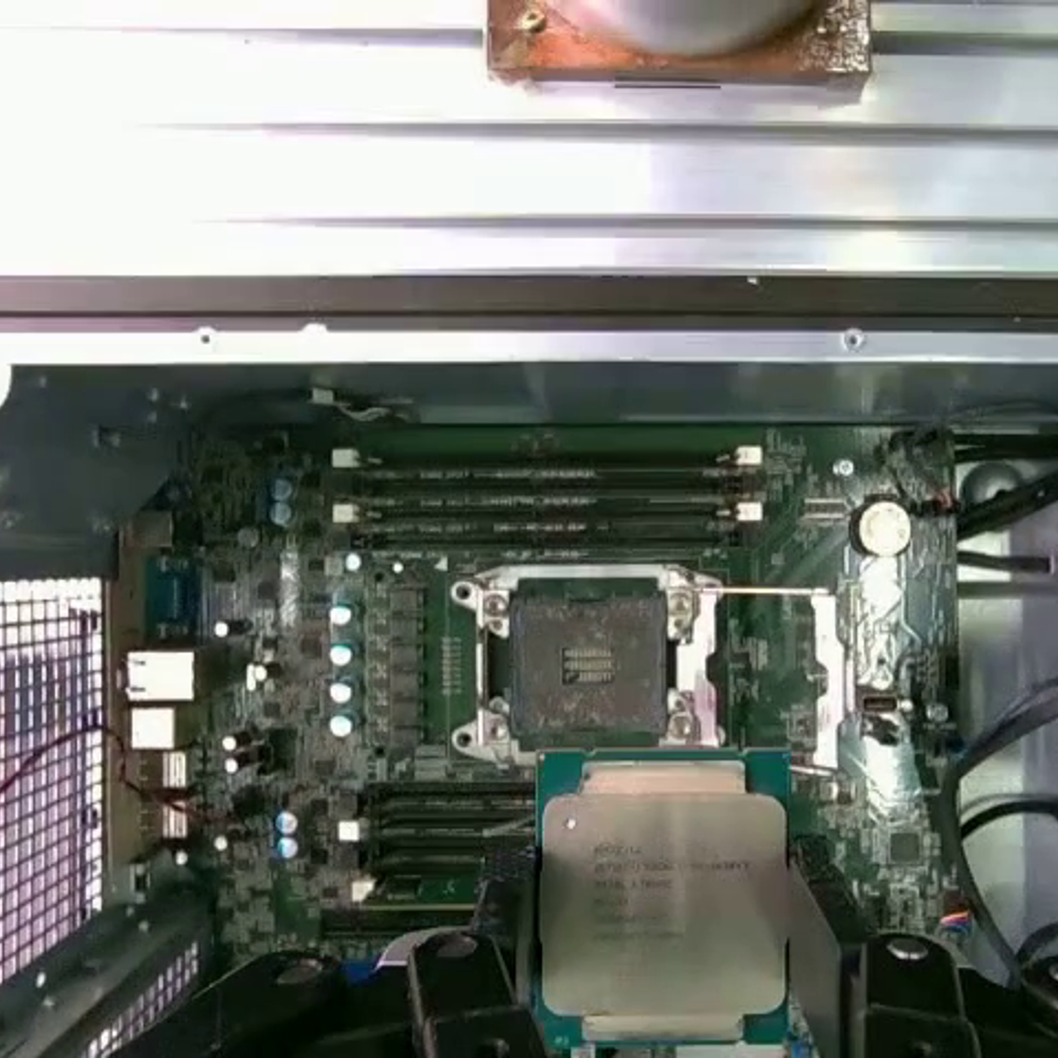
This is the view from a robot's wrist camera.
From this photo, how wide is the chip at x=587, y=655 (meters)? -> 0.057 metres
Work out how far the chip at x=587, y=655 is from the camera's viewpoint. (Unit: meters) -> 0.333 metres
